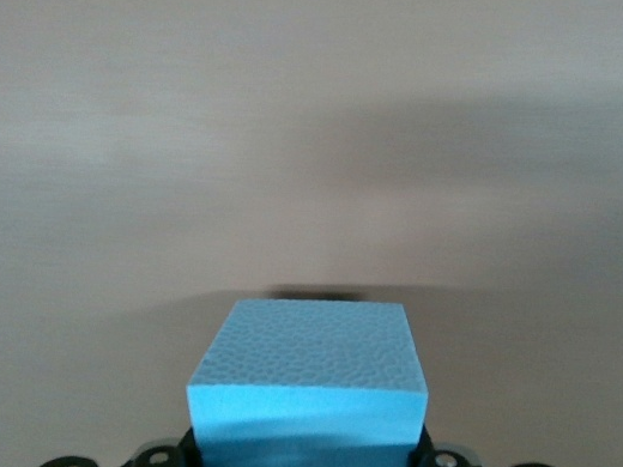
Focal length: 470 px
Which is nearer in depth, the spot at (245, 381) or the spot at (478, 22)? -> the spot at (245, 381)
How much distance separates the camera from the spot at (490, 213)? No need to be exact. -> around 7 inches
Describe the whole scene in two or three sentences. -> A bright blue block with a dimpled top face sits at the bottom of the view, with black parts, probably of a gripper, on either side of it. Behind it is a plain, smooth grey-brown surface with soft reflections and shadows.
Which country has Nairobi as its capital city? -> Nairobi is the capital city of Kenya.
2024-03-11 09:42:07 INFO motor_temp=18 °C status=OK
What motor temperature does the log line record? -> The log line records a motor temperature of 18 °C.
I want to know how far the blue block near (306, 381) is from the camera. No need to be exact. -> around 5 inches
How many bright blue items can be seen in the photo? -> There is one bright blue item.
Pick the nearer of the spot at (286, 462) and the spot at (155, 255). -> the spot at (286, 462)
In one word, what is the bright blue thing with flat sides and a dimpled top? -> Block
